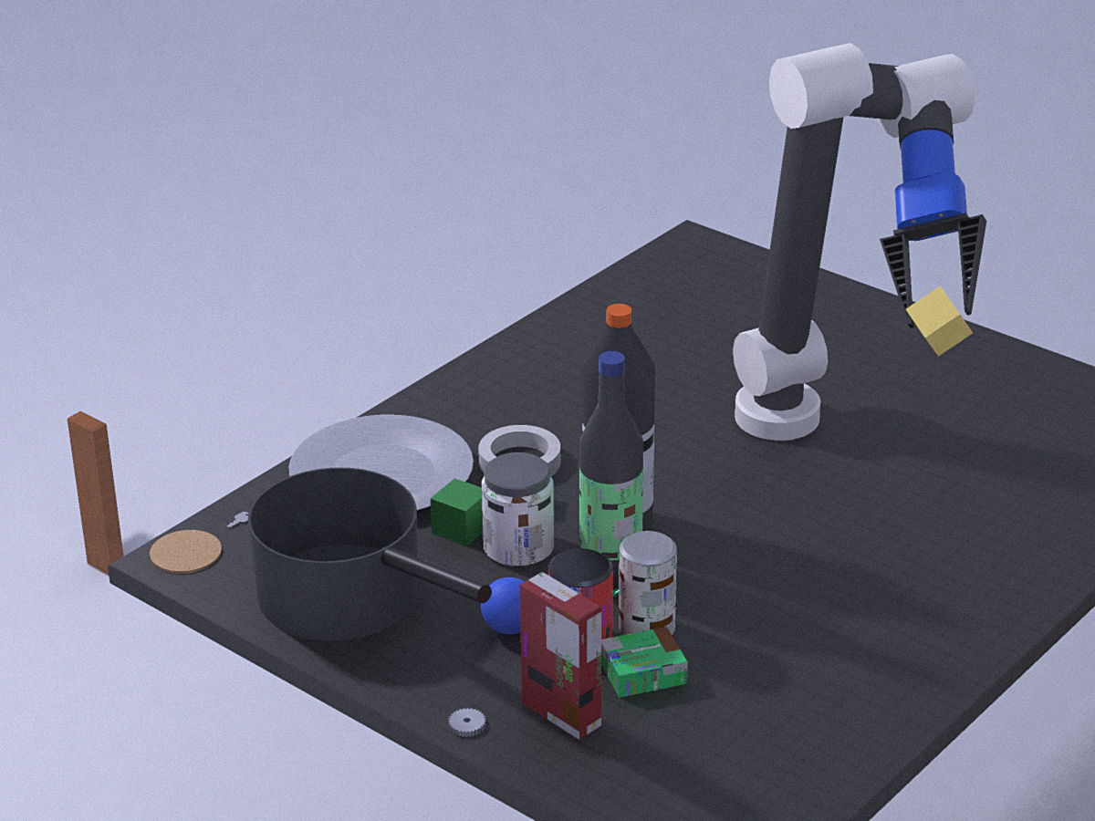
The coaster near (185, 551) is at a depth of two hundred ninety-three centimetres.
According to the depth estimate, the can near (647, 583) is two hundred seventy-one centimetres from the camera.
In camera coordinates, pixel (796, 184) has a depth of two hundred ninety-two centimetres.
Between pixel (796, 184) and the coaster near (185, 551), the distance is eighty-eight centimetres.
